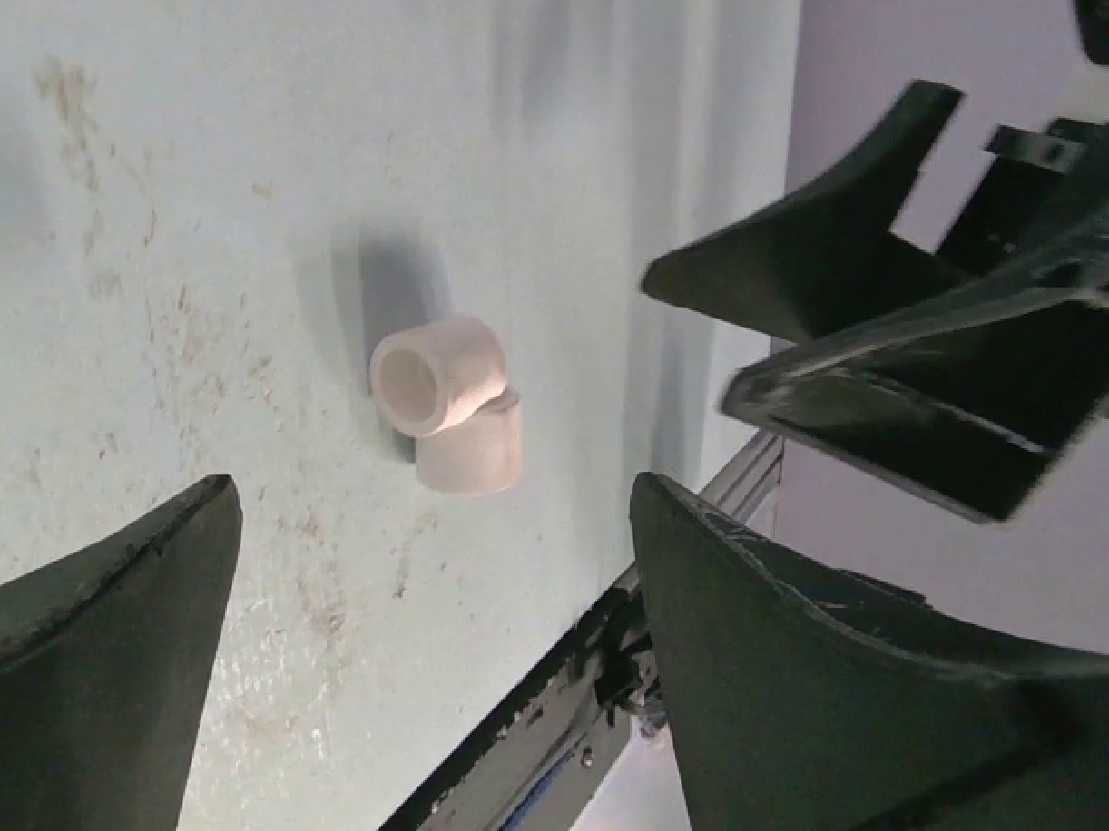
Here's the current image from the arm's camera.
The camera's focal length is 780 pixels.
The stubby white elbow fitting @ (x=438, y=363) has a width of 0.04 m.
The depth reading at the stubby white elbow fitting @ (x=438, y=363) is 0.24 m.
